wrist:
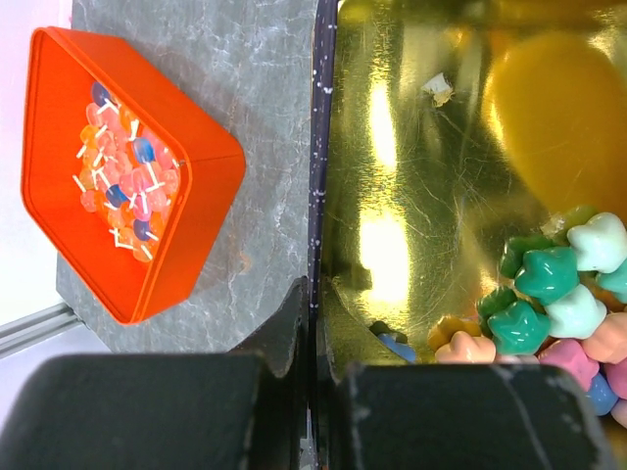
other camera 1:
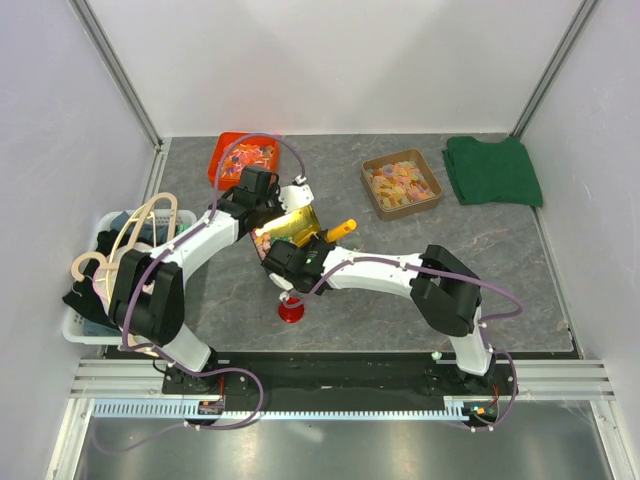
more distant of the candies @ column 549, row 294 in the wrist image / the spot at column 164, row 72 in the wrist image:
the spot at column 164, row 72 in the wrist image
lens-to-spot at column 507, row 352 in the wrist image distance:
0.17 metres
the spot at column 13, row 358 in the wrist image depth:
0.50 metres
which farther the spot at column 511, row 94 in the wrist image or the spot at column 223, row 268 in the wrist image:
the spot at column 223, row 268 in the wrist image
